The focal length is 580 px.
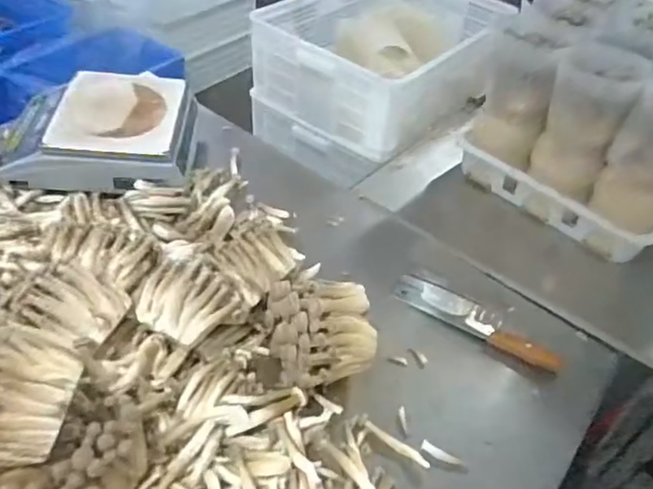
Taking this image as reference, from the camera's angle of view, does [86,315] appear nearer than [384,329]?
Yes

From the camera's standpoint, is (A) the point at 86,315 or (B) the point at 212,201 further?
(B) the point at 212,201

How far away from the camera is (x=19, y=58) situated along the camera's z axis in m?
2.389

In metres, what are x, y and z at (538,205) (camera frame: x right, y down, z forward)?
(0.436, -0.079, 1.154)

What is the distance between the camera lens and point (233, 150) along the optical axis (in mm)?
1190

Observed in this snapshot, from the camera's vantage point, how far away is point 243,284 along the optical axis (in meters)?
0.877

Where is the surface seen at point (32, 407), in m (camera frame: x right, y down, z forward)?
(-0.287, 0.160, 0.589)

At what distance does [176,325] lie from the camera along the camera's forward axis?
31.19 inches

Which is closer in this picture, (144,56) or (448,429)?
(448,429)

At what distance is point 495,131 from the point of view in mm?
1160

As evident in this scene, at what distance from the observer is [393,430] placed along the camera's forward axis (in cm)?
80.2

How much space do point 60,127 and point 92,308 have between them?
16.07 inches

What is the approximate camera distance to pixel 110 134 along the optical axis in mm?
1029

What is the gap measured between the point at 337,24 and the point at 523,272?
86.0cm

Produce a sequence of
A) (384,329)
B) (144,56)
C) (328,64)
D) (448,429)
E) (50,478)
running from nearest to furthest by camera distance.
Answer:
(50,478)
(448,429)
(384,329)
(328,64)
(144,56)

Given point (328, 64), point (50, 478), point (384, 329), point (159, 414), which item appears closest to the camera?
point (50, 478)

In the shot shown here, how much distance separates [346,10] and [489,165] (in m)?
0.672

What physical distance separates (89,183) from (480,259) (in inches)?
30.76

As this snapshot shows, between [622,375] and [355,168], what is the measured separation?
0.759m

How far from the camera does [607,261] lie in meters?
1.094

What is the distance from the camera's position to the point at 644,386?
1.180 metres

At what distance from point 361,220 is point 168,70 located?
164.1 cm

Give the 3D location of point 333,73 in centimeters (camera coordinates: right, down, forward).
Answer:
(1.7, -37.0, 126.0)
